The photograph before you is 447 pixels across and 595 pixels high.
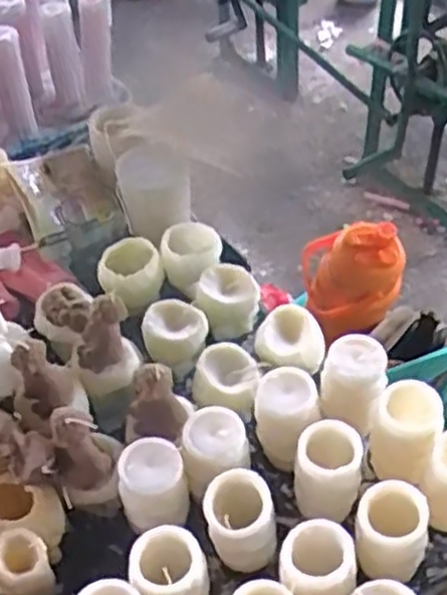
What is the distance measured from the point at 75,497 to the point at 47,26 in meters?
0.775

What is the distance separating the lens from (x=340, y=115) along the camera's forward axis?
8.015 ft

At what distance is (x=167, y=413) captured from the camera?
727mm

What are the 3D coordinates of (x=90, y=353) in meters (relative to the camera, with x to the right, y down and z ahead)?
(-0.134, 0.057, 0.785)

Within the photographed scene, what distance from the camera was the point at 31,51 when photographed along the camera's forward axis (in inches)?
48.20

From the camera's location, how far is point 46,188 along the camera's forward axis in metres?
0.976

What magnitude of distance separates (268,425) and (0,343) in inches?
10.58

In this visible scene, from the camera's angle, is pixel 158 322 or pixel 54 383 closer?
pixel 54 383

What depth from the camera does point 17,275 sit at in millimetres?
941

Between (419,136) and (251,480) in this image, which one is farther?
(419,136)

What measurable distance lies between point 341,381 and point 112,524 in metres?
0.268

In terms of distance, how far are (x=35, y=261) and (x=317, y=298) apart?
16.51 inches

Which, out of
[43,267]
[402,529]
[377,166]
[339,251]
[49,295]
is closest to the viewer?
[402,529]

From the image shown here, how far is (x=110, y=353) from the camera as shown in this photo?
30.70 inches

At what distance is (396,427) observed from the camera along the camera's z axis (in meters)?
0.714

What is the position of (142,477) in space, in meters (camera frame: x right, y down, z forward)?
(-0.072, 0.158, 0.667)

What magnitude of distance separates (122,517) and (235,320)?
257 mm

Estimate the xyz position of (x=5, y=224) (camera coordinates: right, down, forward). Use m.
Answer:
(-0.275, -0.090, 1.010)

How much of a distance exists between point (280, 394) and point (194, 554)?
177mm

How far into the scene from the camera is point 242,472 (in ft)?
2.146

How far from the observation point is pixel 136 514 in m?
0.678

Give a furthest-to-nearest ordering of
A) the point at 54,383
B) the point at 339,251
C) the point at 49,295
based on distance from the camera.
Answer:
the point at 339,251, the point at 49,295, the point at 54,383

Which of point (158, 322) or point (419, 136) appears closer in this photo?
point (158, 322)
